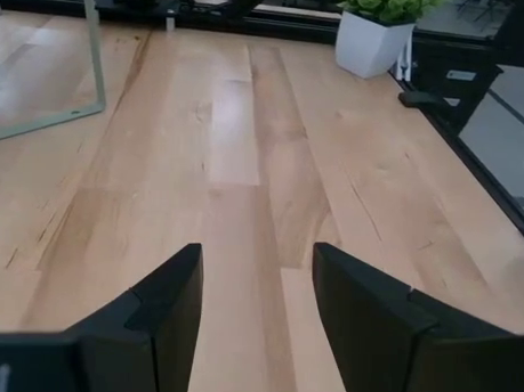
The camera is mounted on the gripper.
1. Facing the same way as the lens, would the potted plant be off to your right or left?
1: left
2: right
2
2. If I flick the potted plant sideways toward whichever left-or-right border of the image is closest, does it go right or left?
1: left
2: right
2
